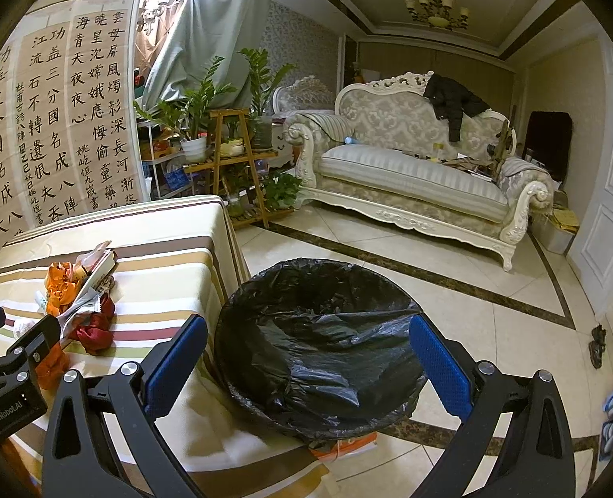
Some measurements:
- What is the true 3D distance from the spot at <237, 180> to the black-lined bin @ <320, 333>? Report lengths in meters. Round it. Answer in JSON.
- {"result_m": 1.3}
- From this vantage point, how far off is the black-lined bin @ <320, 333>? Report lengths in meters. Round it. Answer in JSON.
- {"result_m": 0.3}
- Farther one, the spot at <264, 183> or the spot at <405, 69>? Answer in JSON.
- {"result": "spot at <405, 69>"}
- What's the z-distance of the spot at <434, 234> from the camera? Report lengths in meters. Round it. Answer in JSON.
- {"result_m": 1.4}
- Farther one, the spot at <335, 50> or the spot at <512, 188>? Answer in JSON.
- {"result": "spot at <335, 50>"}
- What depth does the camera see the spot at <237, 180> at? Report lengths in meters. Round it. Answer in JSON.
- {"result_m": 1.4}
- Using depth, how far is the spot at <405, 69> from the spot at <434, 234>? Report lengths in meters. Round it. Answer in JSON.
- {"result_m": 4.0}
